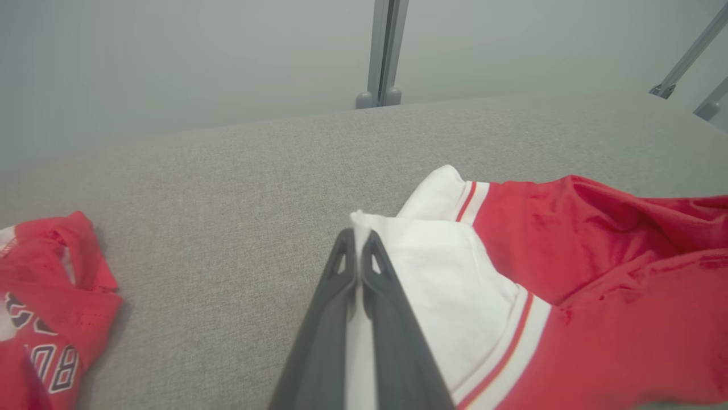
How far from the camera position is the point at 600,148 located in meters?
0.32

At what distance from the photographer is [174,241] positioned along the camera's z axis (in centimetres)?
20.5

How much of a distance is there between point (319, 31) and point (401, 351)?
0.61 meters

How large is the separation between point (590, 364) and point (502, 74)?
766 millimetres

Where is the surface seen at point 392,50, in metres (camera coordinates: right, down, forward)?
(0.061, -0.362, 0.597)

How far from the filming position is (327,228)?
220 mm

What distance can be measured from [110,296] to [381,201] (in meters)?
0.19

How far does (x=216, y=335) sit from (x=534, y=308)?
0.585 feet

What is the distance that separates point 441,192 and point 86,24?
2.012ft

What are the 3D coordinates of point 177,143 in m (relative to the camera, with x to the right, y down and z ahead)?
(-0.201, -0.081, 0.294)

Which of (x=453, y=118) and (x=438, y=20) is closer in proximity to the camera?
(x=453, y=118)

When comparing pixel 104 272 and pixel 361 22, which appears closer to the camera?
pixel 104 272

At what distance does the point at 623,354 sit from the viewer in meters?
0.14

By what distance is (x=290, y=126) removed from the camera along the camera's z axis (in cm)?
32.8

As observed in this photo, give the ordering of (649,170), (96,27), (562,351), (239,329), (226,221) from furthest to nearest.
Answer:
1. (96,27)
2. (649,170)
3. (226,221)
4. (239,329)
5. (562,351)

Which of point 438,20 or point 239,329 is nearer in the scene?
point 239,329

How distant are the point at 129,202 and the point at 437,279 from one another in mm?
255

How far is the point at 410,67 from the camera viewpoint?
636mm

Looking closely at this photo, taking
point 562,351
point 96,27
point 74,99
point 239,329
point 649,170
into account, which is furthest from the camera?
point 74,99

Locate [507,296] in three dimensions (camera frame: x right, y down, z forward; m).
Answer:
(0.073, 0.040, 0.143)

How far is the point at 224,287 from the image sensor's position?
184mm

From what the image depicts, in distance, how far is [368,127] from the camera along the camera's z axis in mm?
329

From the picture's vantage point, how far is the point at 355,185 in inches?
9.98
